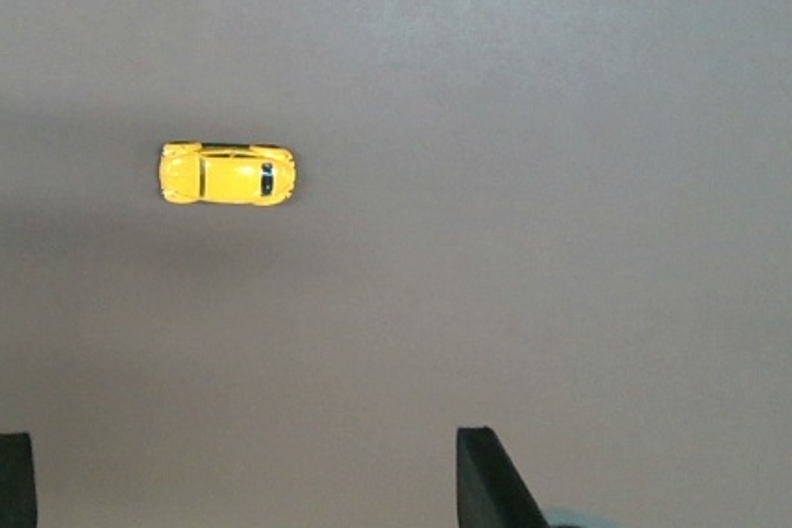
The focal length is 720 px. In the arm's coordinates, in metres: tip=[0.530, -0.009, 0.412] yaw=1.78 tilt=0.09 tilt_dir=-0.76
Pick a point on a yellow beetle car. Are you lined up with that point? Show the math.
Yellow beetle car: at (198, 171)
Spot straight below the gripper: (313, 168)
Gap right in the image ≈ -0.083 m
Gap up in the image ≈ 0.004 m
Image right, in the arm's axes = (cos(yaw), sin(yaw)) = (cos(1.78), sin(1.78)) = (-0.208, 0.978)
Image up, in the arm's axes = (-sin(yaw), cos(yaw)) = (-0.978, -0.208)
Move = gap right * image right + gap up * image up = -0.083 * (-0.208, 0.978) + 0.004 * (-0.978, -0.208) = (0.013, -0.082) m
New position = tip + move = (0.530, -0.009) + (0.013, -0.082) = (0.543, -0.091) m
Distance to move = sqrt(0.013^2 + (-0.082)^2) = 0.083 m
Lined up (within 0.02 m)? 0.083 >= 0.02, so no
